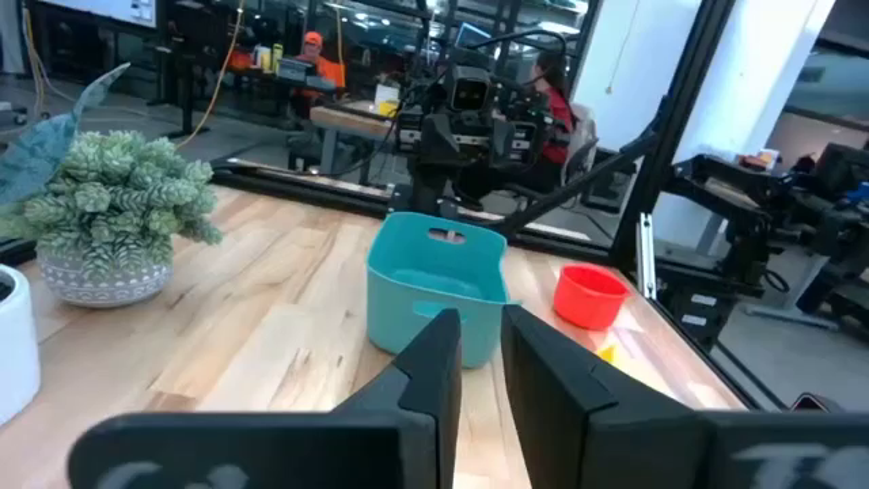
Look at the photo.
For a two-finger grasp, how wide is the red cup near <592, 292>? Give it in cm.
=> Roughly 7.7 cm
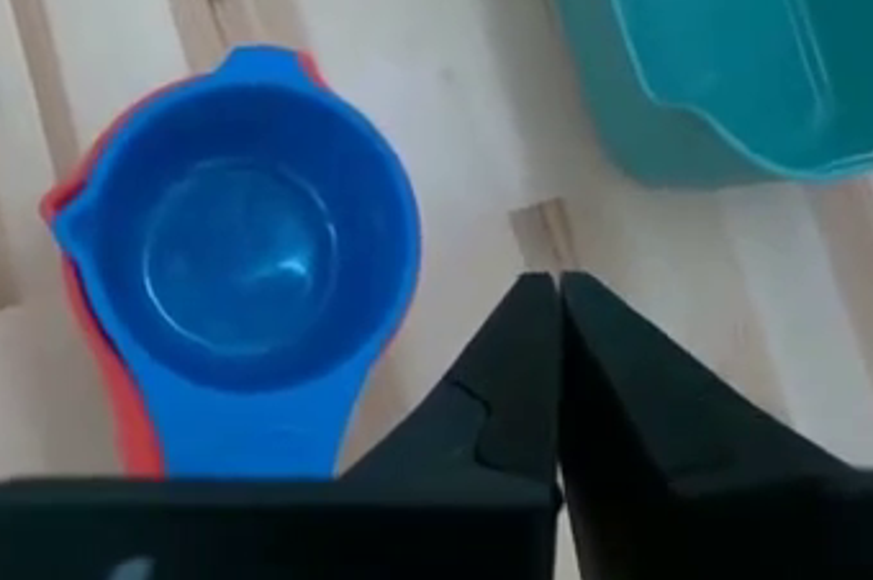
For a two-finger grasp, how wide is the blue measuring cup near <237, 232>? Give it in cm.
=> Roughly 7.9 cm
